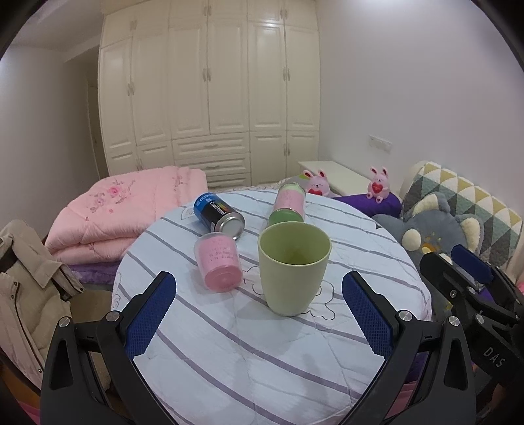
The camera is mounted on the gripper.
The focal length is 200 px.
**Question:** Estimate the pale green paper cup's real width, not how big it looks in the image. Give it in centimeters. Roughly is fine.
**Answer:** about 7 cm

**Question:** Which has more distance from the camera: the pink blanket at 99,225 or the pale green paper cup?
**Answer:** the pink blanket

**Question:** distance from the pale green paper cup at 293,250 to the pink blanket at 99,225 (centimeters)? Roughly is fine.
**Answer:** about 89 cm

